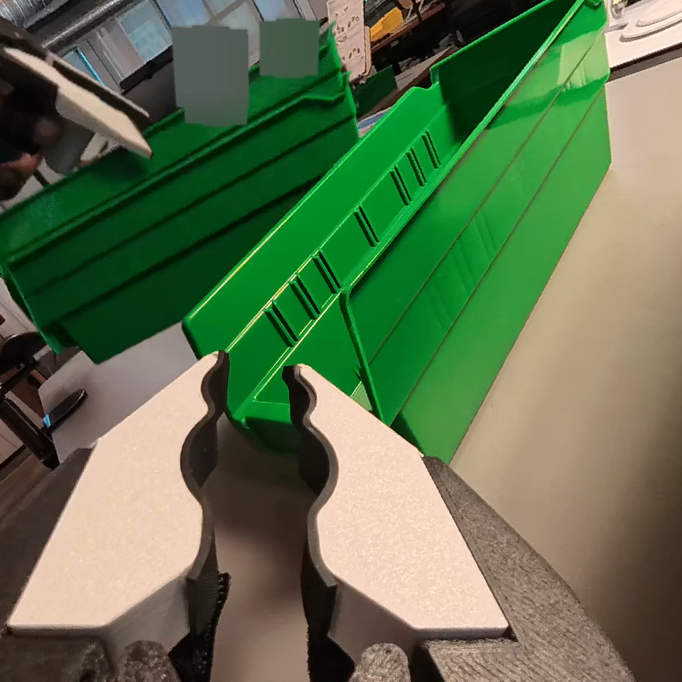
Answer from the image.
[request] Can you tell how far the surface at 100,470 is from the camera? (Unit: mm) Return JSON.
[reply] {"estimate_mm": 80}
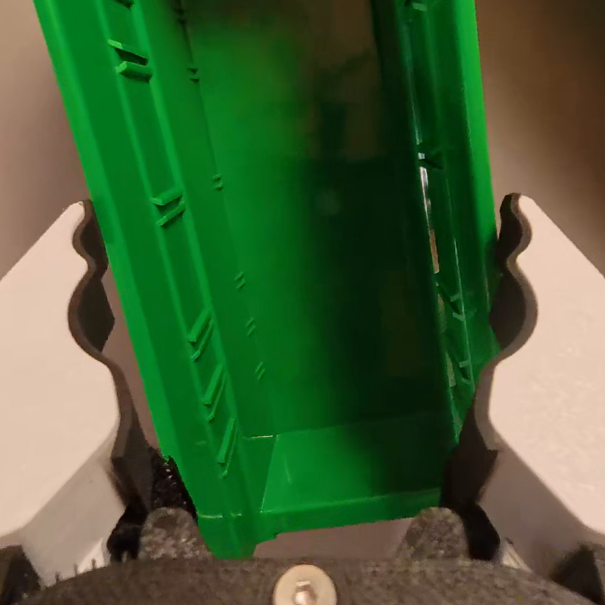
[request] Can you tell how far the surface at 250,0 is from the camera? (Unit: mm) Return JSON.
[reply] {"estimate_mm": 186}
